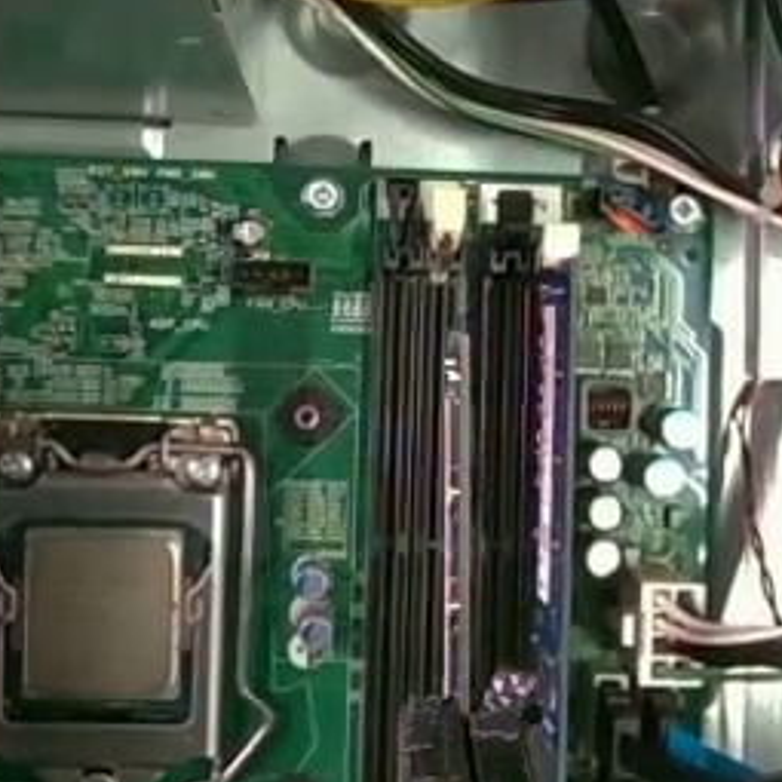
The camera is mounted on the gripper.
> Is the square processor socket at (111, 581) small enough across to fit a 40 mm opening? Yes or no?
Yes
